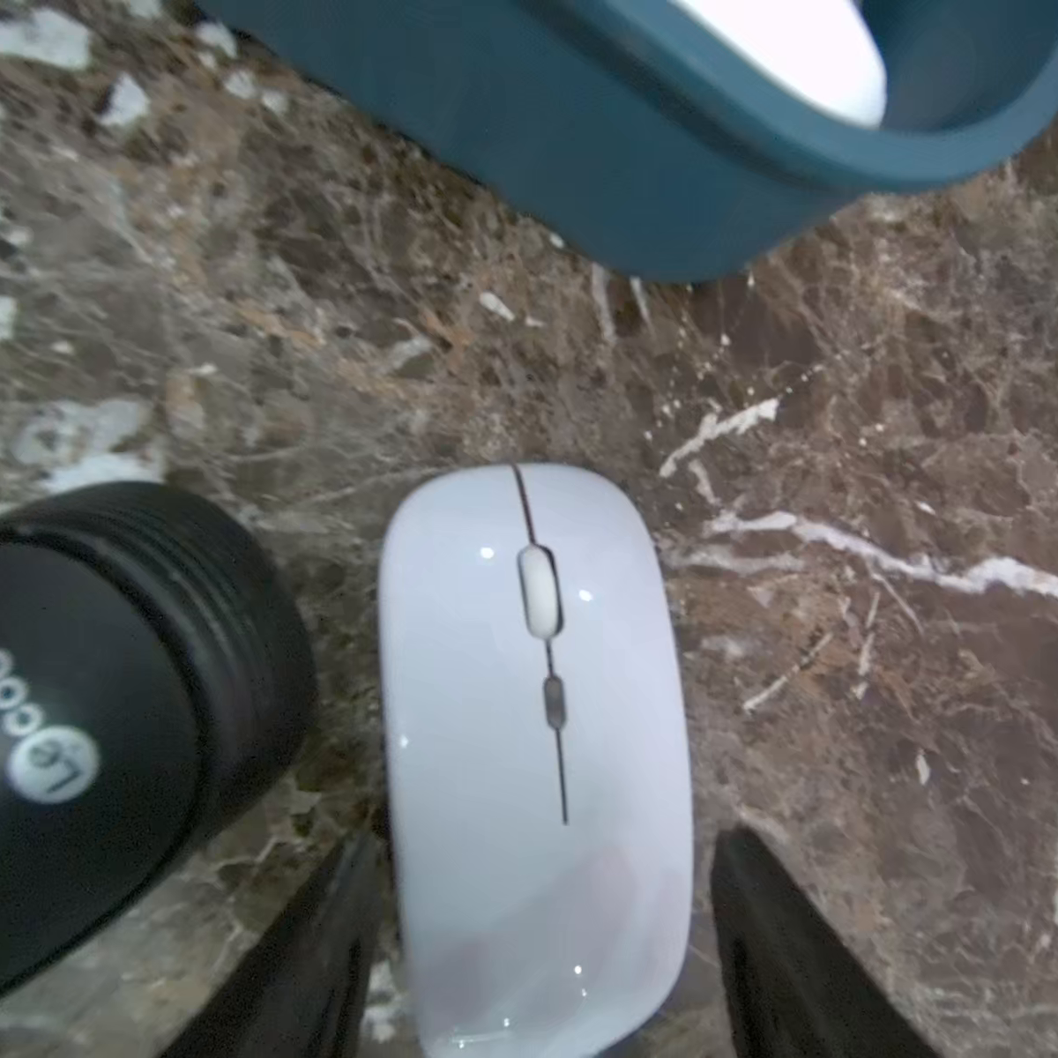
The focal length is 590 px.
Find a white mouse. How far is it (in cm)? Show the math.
Pixel: (543, 861)
Edges: (388, 772), (687, 751)
Apparent span = sqrt((687 - 388)**2 + (772 - 751)**2) = 300 px
Physical span ~ 5.6 cm
Depth = focal length * physical span / apparent span = 590 * 5.6 / 300 = 11.0 cm
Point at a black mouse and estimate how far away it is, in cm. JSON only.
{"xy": [9, 714], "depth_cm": 7.5}
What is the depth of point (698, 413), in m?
0.144
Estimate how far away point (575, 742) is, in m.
0.105
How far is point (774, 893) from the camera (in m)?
0.077
